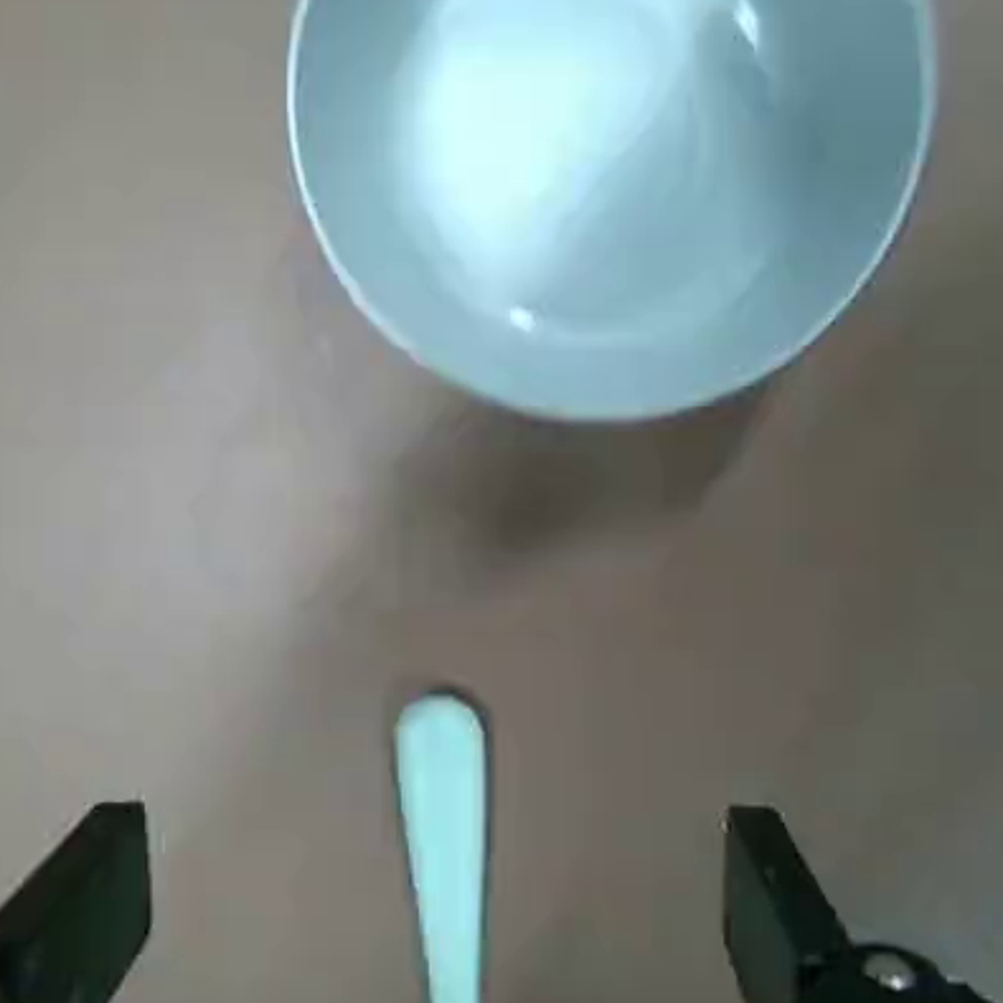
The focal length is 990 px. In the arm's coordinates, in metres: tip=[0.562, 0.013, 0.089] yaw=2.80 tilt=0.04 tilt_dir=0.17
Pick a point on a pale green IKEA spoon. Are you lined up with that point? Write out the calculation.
Pale green IKEA spoon: pixel (435, 735)
Where the gripper would land: (482, 643)
Gap right in the image ≈ -0.012 m
Gap up in the image ≈ -0.024 m
Image right, in the arm's axes = (cos(yaw), sin(yaw)) = (cos(2.80), sin(2.80)) = (-0.942, 0.335)
Image up, in the arm's axes = (-sin(yaw), cos(yaw)) = (-0.335, -0.942)
Move = gap right × image right + gap up × image up = -0.012 × (-0.942, 0.335) + (-0.024) × (-0.335, -0.942) = (0.019, 0.019) m
Target = tip + move = (0.562, 0.013) + (0.019, 0.019) = (0.581, 0.032) m
Distance to move = √(0.019² + 0.019²) = 0.027 m
Lined up (within 0.02 m)? 0.027 ≥ 0.02, so no
